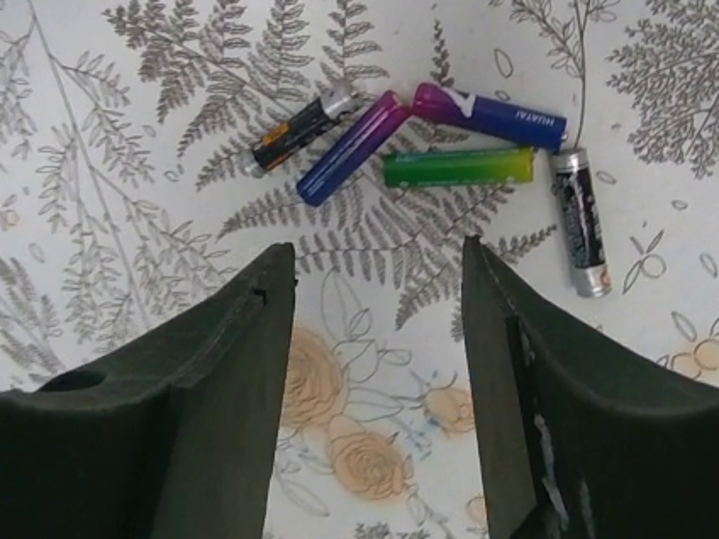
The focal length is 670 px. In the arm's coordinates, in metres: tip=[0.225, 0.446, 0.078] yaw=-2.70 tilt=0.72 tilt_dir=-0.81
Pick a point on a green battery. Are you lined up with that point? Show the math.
Green battery: pixel (414, 170)
Spot straight below the gripper: (430, 201)
Offset right in the picture ~ -0.003 m
Offset up in the picture ~ 0.012 m
Picture right, in the arm's axes = (cos(yaw), sin(yaw)) = (cos(-2.70), sin(-2.70)) = (-0.904, -0.427)
Picture up, in the arm's axes = (-sin(yaw), cos(yaw)) = (0.427, -0.904)
Move = offset right * picture right + offset up * picture up = -0.003 * (-0.904, -0.427) + 0.012 * (0.427, -0.904) = (0.008, -0.010) m
Goal = tip + move = (0.225, 0.446) + (0.008, -0.010) = (0.233, 0.436) m
Distance to move = sqrt(0.008**2 + (-0.010)**2) = 0.013 m
Lined up (within 0.02 m)? 0.013 < 0.02, so yes
